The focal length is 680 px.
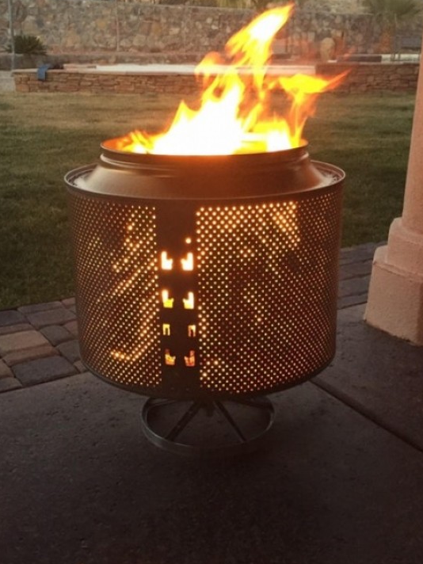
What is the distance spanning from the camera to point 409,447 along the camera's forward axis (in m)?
2.54

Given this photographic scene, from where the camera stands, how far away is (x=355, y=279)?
4.33 meters

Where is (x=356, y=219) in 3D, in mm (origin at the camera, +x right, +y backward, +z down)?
(1212, -5698, -528)

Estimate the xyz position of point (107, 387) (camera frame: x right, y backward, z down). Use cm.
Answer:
(-46, -299, 47)

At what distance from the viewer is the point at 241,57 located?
8.11ft

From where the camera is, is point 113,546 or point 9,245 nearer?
point 113,546

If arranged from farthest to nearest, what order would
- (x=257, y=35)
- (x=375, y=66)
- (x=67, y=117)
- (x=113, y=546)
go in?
(x=375, y=66)
(x=67, y=117)
(x=257, y=35)
(x=113, y=546)

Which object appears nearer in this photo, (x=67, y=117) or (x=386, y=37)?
(x=67, y=117)

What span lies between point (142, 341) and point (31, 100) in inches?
521

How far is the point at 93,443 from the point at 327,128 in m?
9.31

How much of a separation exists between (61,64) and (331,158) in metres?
15.1

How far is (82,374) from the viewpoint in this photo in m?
3.09

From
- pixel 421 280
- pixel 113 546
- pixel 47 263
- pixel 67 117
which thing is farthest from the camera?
pixel 67 117

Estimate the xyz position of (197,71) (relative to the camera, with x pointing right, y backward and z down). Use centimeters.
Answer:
(-5, -262, -81)

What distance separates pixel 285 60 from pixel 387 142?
59.3 ft

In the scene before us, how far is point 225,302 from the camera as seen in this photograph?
6.89 ft

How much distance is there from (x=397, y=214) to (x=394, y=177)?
64.1 inches

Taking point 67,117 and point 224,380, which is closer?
point 224,380

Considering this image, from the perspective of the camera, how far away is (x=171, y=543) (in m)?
2.04

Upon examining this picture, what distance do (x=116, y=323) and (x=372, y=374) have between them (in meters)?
1.39

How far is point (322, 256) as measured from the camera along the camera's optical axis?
222cm

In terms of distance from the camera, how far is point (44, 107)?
1319 cm

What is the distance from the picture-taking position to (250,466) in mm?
2432
